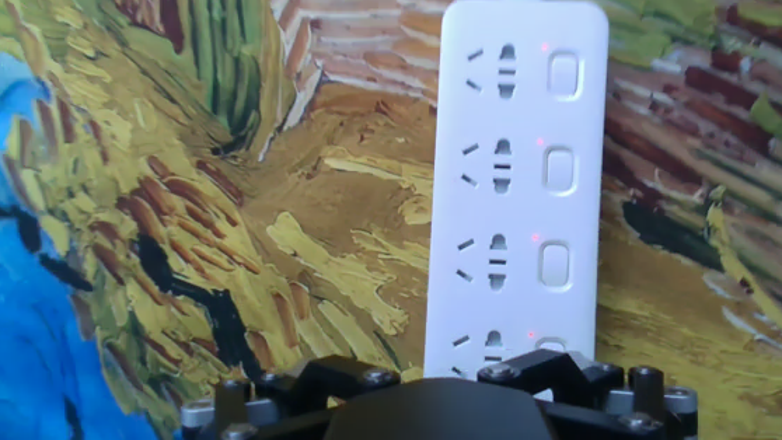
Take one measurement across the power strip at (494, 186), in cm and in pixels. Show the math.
Real span ≈ 7.3 cm
Opposite edges: (433, 184), (600, 192)
Span in the image = √((600 - 433)² + (192 - 184)²) = 167 px
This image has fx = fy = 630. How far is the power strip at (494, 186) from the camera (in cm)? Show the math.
Distance from the camera = focal length × real span / span in the image = 630 × 7.3 / 167 = 27.5 cm
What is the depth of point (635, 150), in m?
0.30
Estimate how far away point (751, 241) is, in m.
0.30
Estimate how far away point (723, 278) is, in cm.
30.0
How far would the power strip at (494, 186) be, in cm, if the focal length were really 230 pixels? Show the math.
Distance from the camera = focal length × real span / span in the image = 230 × 7.3 / 167 = 10.1 cm
